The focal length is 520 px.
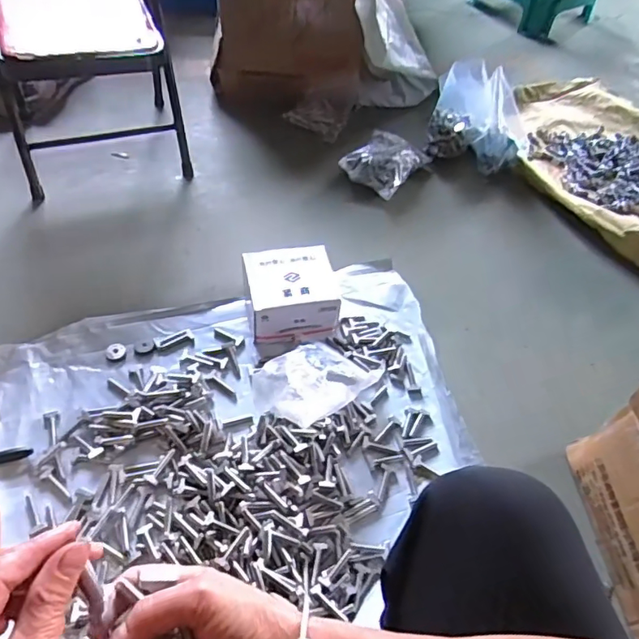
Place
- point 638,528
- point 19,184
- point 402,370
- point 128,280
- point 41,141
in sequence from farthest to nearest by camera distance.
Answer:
point 41,141, point 19,184, point 128,280, point 402,370, point 638,528

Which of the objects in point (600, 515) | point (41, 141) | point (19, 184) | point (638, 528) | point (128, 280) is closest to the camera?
point (638, 528)

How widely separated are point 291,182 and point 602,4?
1812mm

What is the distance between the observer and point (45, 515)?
68.1 centimetres

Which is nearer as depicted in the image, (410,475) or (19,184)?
(410,475)

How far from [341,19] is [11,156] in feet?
2.612

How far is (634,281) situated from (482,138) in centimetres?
47.1

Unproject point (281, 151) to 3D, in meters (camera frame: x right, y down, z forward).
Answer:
(-0.093, -0.415, 1.283)

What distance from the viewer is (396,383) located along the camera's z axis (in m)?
0.851

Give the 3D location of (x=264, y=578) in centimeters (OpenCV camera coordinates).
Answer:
(-6.5, 30.8, 61.9)

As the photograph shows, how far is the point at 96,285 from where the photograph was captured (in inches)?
37.52

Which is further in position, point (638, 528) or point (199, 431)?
point (199, 431)

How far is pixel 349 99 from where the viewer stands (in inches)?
51.59

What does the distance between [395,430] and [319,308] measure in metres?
0.226

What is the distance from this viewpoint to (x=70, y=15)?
1009mm

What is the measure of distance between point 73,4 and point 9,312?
0.616 metres

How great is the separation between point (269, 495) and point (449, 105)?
38.15 inches

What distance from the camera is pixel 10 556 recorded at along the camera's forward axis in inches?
9.61

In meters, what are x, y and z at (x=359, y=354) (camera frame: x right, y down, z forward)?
(0.067, 0.059, 0.874)

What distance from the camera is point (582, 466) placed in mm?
738

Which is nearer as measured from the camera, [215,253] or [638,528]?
[638,528]

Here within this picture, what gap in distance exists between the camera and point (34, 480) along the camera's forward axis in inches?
27.93

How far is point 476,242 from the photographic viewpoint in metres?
0.986
